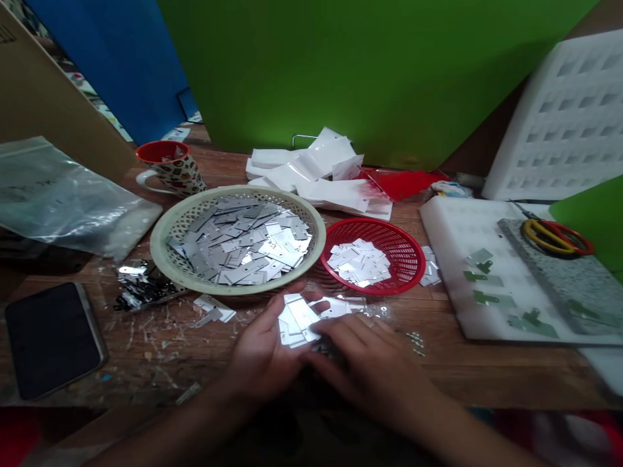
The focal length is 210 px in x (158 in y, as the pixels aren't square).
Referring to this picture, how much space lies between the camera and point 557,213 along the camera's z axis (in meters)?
0.428

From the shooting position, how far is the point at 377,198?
436 mm

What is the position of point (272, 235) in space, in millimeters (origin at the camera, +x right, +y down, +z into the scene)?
(-60, 4, 327)

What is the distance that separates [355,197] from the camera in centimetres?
42.2

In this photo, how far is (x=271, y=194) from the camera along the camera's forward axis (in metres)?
0.361

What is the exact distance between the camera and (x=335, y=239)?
0.388 metres

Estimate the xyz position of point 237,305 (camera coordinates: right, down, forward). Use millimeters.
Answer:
(-111, 144, 320)

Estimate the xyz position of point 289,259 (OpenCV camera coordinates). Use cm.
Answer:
(-3.2, 5.1, 31.0)

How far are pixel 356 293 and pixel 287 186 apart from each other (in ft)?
0.997

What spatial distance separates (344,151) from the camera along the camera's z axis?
0.476m

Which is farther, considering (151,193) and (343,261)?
(151,193)

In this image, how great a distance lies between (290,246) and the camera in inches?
12.61

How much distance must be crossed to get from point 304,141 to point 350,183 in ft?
0.625

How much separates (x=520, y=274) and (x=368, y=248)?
247 mm

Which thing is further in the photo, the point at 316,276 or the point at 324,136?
the point at 324,136

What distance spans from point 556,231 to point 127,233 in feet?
2.434

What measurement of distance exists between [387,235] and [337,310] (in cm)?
19.2

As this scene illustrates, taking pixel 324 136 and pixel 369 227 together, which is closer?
pixel 369 227

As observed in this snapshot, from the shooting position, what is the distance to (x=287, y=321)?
0.840 feet

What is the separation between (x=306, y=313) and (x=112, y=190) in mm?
394

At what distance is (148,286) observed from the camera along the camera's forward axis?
0.965ft
